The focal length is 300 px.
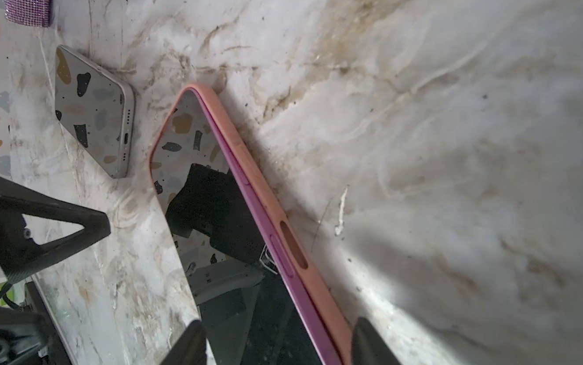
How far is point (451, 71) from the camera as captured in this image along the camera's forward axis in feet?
0.30

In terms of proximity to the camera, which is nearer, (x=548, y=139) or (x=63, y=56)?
(x=548, y=139)

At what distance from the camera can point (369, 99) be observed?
106 mm

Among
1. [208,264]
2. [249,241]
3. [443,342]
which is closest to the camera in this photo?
[443,342]

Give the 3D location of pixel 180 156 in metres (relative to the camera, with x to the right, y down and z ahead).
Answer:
(-0.061, -0.014, 0.159)

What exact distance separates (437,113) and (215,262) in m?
0.11

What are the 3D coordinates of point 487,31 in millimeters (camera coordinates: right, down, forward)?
(55, -40, 84)

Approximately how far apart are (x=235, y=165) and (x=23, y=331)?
0.349 feet

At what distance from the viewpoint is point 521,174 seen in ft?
0.28

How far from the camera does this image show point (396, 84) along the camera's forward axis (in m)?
0.10

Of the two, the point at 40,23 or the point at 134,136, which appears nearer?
the point at 134,136

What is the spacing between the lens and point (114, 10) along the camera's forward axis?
21.6 centimetres

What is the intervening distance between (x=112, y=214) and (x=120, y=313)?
82 millimetres

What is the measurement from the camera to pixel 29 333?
12.0cm

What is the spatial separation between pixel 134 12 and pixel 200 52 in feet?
0.28

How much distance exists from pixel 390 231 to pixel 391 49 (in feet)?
0.19

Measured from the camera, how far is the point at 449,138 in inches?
3.66

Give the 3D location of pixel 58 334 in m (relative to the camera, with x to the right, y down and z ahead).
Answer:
(-0.313, 0.190, 0.394)

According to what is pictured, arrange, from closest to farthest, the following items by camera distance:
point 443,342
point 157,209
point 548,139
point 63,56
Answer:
point 548,139, point 443,342, point 157,209, point 63,56

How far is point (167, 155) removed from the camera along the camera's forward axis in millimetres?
168

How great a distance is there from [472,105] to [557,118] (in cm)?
1.9

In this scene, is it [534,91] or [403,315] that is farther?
[403,315]

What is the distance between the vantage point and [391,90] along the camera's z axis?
102 mm
